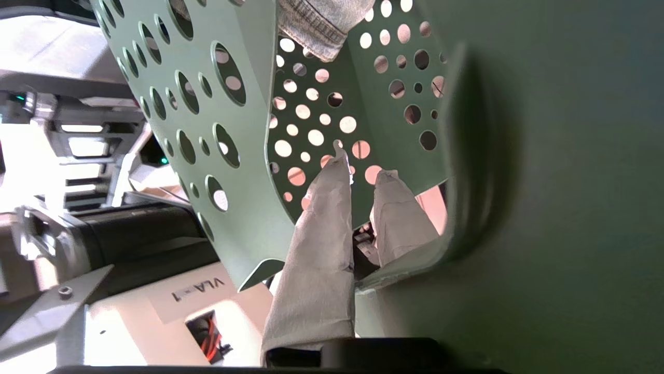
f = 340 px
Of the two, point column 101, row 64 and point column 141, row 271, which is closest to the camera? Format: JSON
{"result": "point column 101, row 64"}
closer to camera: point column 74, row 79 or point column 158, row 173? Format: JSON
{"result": "point column 74, row 79"}
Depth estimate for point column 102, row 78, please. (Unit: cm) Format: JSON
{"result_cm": 35.8}
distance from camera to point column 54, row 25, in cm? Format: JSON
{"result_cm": 27.4}
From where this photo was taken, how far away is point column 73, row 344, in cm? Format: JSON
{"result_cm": 34.6}
